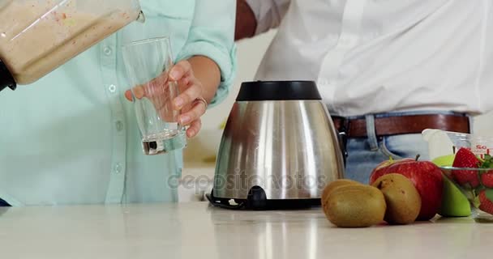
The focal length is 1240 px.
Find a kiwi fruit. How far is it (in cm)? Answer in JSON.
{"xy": [354, 205], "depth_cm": 132.6}
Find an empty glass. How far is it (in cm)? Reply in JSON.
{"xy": [153, 95], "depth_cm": 145.0}
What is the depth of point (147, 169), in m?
1.682
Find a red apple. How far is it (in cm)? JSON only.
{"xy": [420, 180], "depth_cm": 139.5}
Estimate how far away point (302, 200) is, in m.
1.551
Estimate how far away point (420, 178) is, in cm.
139.7
